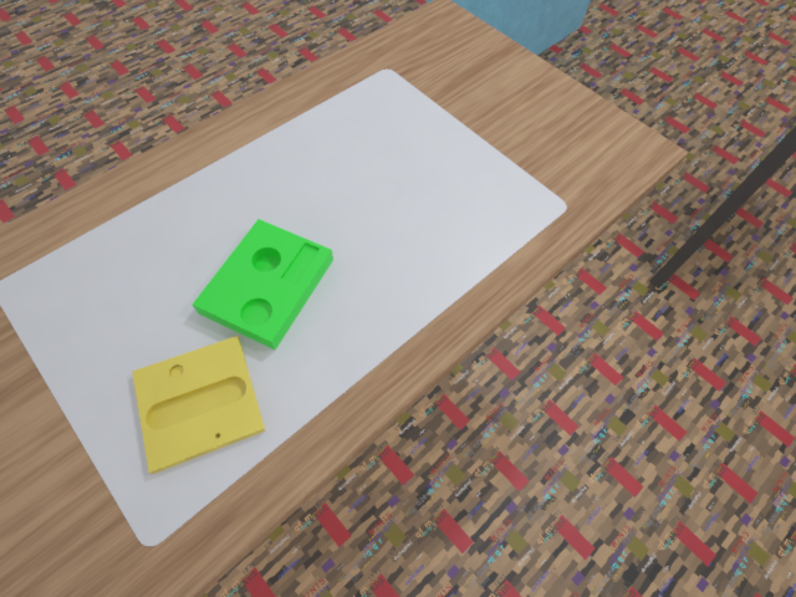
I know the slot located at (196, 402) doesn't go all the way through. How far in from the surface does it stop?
~0.010 m
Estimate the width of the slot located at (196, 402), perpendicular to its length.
~0.029 m
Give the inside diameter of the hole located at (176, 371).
~0.015 m
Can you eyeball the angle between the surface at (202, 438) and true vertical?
~90°
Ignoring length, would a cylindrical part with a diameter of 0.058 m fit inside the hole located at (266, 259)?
no
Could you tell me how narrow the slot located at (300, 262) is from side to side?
~0.021 m
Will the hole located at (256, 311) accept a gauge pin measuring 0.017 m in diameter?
yes
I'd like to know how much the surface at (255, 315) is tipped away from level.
~0°
